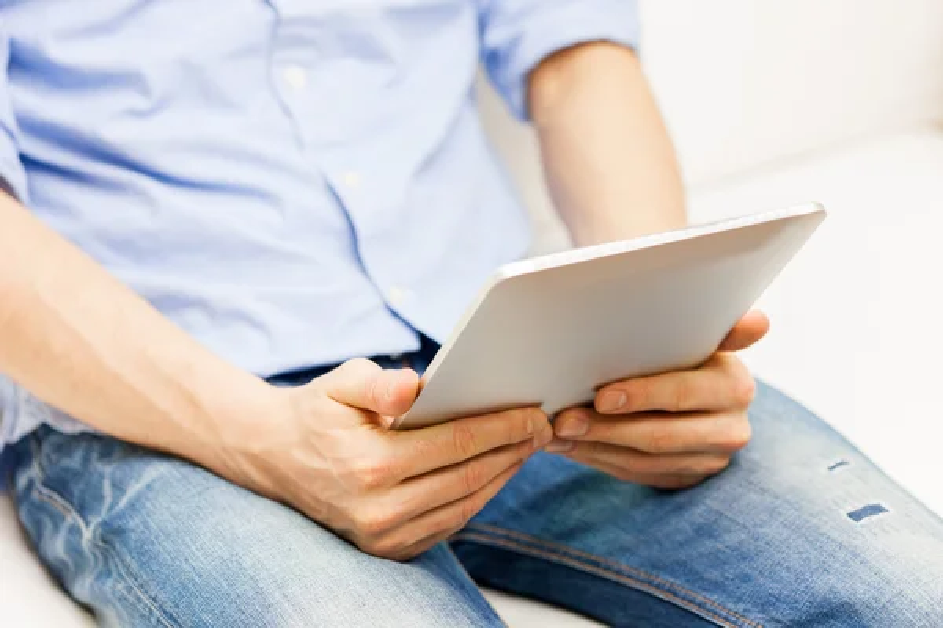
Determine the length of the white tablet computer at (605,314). approximately 240mm
